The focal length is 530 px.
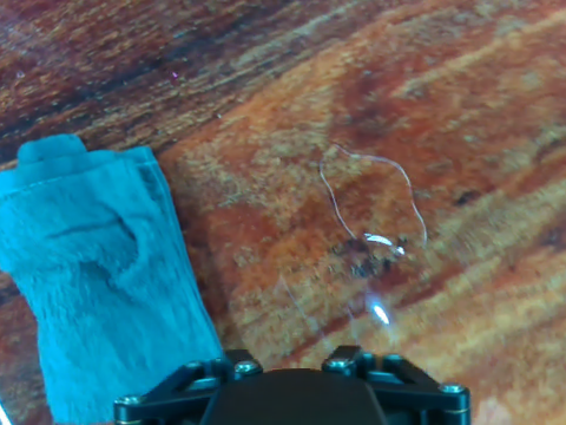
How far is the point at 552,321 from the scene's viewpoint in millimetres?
399

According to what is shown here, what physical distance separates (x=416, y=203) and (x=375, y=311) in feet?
0.284

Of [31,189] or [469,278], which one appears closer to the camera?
[31,189]

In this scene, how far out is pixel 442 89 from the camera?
0.388 metres

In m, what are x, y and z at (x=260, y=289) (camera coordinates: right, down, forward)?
(-0.017, 0.058, 0.401)

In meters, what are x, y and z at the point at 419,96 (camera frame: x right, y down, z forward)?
(0.100, -0.085, 0.389)

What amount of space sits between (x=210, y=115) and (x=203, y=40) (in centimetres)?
5.3

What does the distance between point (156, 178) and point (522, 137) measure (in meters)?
0.269

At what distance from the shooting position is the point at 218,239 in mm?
399

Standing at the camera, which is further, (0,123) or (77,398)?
(0,123)

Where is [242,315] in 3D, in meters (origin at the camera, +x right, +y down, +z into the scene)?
(-0.031, 0.078, 0.403)

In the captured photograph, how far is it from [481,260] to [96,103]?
30.7 centimetres

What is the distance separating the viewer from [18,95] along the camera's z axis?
1.299 feet

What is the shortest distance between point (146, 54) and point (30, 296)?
0.186 m

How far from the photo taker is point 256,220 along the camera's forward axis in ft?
1.305

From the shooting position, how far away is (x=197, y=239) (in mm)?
399

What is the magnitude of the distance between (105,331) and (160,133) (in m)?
0.144

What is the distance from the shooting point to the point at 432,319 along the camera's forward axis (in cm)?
40.0

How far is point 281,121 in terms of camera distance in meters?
0.393

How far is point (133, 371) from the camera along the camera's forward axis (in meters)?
0.363
